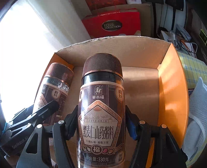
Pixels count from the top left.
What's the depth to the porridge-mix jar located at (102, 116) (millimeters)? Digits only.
73
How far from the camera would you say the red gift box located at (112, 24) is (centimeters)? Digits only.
34.1
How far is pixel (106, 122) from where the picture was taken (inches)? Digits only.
2.8
